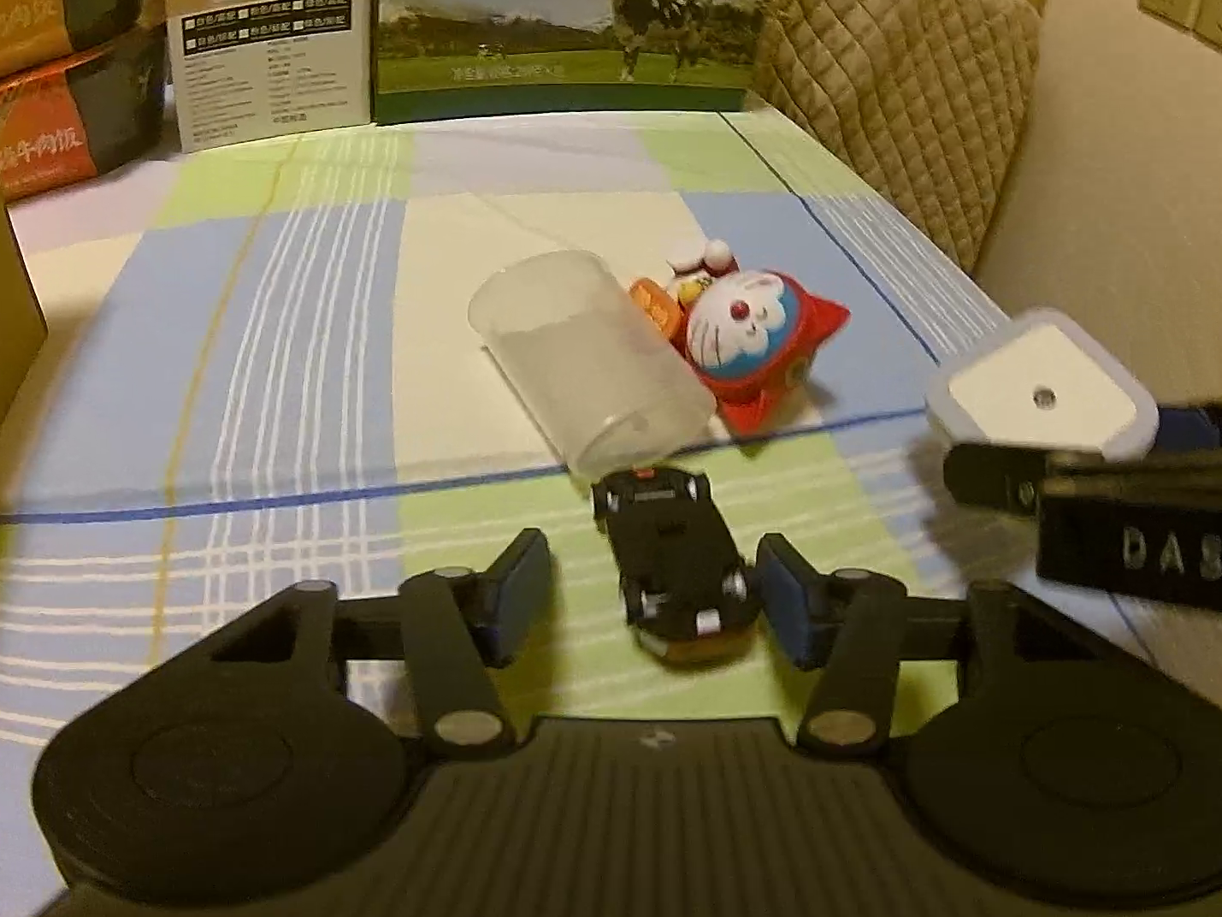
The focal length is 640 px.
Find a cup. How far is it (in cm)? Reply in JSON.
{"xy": [578, 352], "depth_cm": 20.0}
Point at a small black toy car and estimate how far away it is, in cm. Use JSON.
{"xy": [687, 590], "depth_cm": 14.2}
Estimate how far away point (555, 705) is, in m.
0.14
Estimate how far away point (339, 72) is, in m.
0.32
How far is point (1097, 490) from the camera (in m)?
0.10
